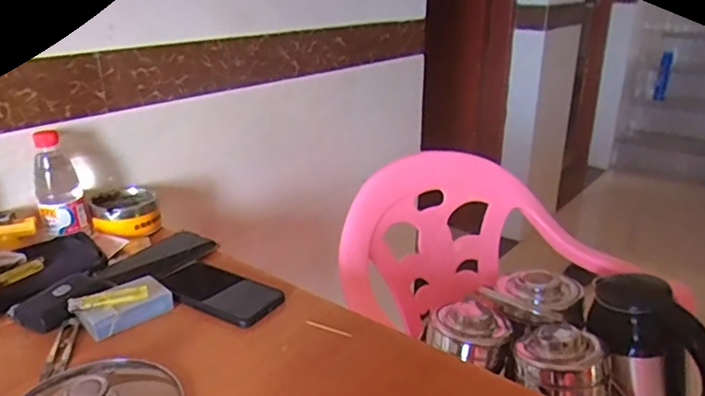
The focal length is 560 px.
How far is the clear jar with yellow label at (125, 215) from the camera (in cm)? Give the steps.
Edges: (90, 212), (160, 212)
Real span ≈ 11.0 cm
Apparent span = 160 - 90 = 70 px
Distance from the camera = focal length * real span / apparent span = 560 * 11.0 / 70 = 88.0 cm
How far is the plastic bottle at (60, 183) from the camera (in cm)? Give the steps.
Edges: (46, 130), (67, 235)
Real span ≈ 15.3 cm
Apparent span = sqrt((67 - 46)^2 + (235 - 130)^2) = 107 px
Distance from the camera = focal length * real span / apparent span = 560 * 15.3 / 107 = 80.1 cm
